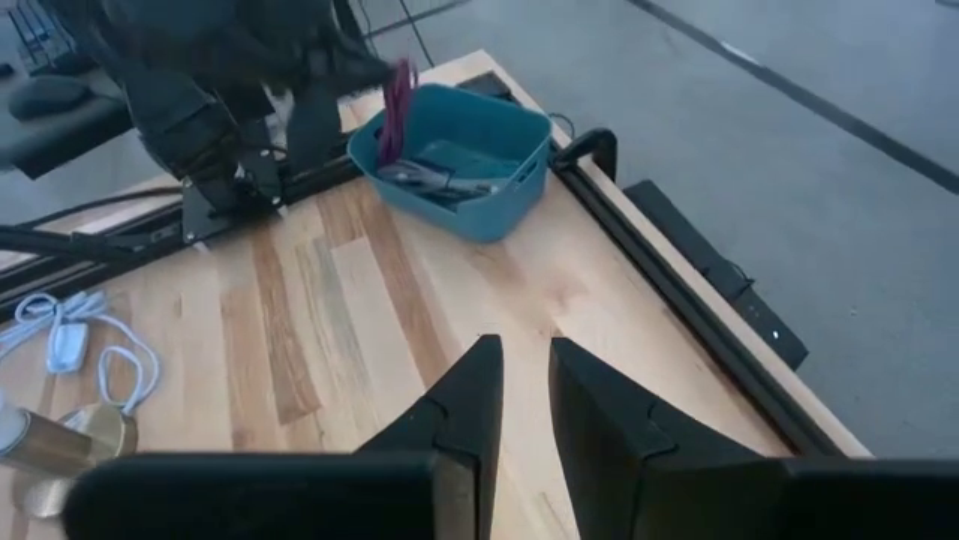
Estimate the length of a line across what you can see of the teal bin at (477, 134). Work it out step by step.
Actual size ~ 21.7 cm
Opposite edges: (367, 124), (543, 191)
Size in the image = sqrt((543 - 367)**2 + (191 - 124)**2) = 188 px
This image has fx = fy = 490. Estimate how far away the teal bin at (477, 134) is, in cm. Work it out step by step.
Distance = focal length * actual size / size in the image = 490 * 21.7 / 188 = 56.6 cm
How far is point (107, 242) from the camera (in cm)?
56.0
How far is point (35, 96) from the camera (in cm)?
70.6
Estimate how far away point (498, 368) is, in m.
0.09
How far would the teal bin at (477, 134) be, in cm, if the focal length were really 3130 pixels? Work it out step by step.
Distance = focal length * actual size / size in the image = 3130 * 21.7 / 188 = 361.3 cm
